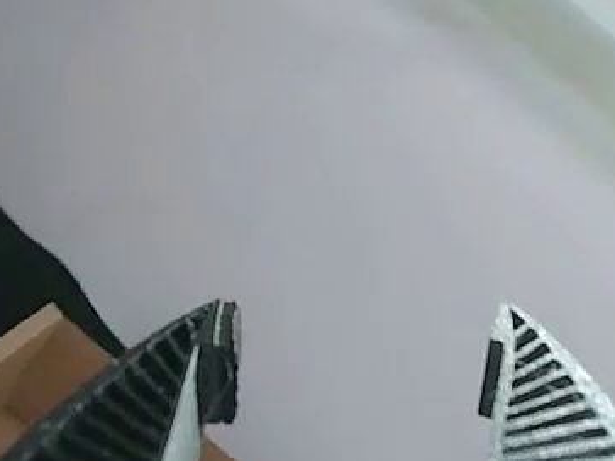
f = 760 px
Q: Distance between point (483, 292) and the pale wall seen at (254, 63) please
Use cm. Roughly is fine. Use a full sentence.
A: Taking depth into account, point (483, 292) and the pale wall seen at (254, 63) are 15 centimetres apart.
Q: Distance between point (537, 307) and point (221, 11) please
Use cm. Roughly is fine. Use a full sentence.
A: Taking depth into account, point (537, 307) and point (221, 11) are 20 centimetres apart.
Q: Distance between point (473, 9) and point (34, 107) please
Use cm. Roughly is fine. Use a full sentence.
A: Taking depth into account, point (473, 9) and point (34, 107) are 22 centimetres apart.
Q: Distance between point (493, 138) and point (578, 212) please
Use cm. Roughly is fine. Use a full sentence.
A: Taking depth into account, point (493, 138) and point (578, 212) are 5 centimetres apart.
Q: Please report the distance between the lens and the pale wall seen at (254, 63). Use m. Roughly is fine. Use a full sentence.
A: The range from the camera to the pale wall seen at (254, 63) is 0.35 metres.
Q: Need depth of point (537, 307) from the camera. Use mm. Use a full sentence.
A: From the lens, point (537, 307) is about 323 millimetres away.
